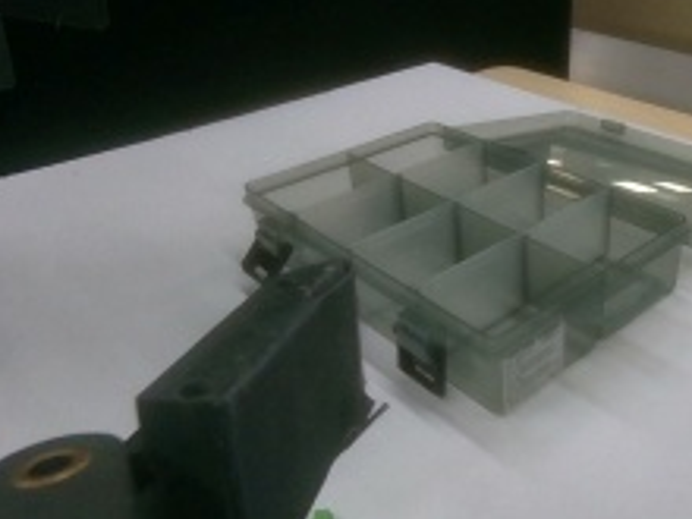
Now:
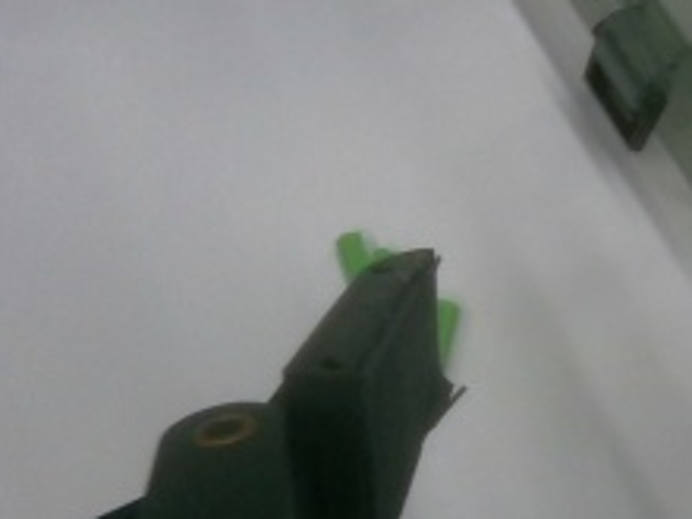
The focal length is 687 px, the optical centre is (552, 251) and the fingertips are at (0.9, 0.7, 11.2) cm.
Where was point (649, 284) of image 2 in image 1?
[471, 469]
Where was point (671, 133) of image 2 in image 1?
[457, 374]
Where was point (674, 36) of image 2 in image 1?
[434, 306]
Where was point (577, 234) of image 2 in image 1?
[413, 455]
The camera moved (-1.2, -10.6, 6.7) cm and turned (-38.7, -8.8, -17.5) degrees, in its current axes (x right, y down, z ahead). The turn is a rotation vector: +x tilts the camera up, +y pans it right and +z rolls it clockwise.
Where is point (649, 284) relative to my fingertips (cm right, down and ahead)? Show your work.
Same point in image 1: (471, 469)
Lens distortion: small
Corrected for the turn = (471, 469) rotated by (38.7, 8.8, 17.5) degrees = (590, -26)
Shift in y = -26 - 284 = -310 px
Pixels from centre = -26 - 251 = -277 px
Depth = (focal length * move down - pixels from centre * move ahead) / shift = (687 * (-10.6) - (-277) * 6.7) / (-310) = (-7282.2 - (-1855.9)) / (-310) = -5426.3 / (-310) = 17.5 cm
Right of the camera = (x - centre x) * depth / focal length = (649 - 552) * 17.5 / 687 = 2.5 cm
Down from the camera = (y - centre y) * depth / focal length = (284 - 251) * 17.5 / 687 = 0.8 cm
From the fingertips = (right, down, depth) - fingertips = (2.5, 0.8, 17.5) - (0.9, 0.7, 11.2) = (1.6, 0.1, 6.3) cm
Is that point where the fingertips would close? no
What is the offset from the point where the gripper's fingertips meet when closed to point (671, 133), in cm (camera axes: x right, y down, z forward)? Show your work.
Same point in image 1: (457, 374)
Lens distortion: small
Corrected for the turn = (457, 374) rotated by (38.7, 8.8, 17.5) degrees = (603, -137)
Shift in y = -137 - 133 = -270 px
Pixels from centre = -137 - 251 = -388 px
Depth = (focal length * move down - pixels from centre * move ahead) / shift = (687 * (-10.6) - (-388) * 6.7) / (-270) = (-7282.2 - (-2599.6)) / (-270) = -4682.6 / (-270) = 17.3 cm
Right of the camera = (x - centre x) * depth / focal length = (671 - 552) * 17.3 / 687 = 3.0 cm
Down from the camera = (y - centre y) * depth / focal length = (133 - 251) * 17.3 / 687 = -3.0 cm
From the fingertips = (right, down, depth) - fingertips = (3.0, -3.0, 17.3) - (0.9, 0.7, 11.2) = (2.1, -3.7, 6.1) cm
Is that point where the fingertips would close? no
